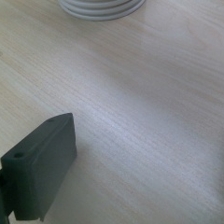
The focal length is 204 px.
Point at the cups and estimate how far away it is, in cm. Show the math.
Pixel: (100, 9)
Endpoints: (64, 10), (135, 10)
Apparent size = 135 - 64 = 71 px
True size ≈ 5.3 cm
Distance = focal length * true size / apparent size = 204 * 5.3 / 71 = 15.2 cm
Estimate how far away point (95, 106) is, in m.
0.114
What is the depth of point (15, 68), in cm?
12.7
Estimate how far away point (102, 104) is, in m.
0.114
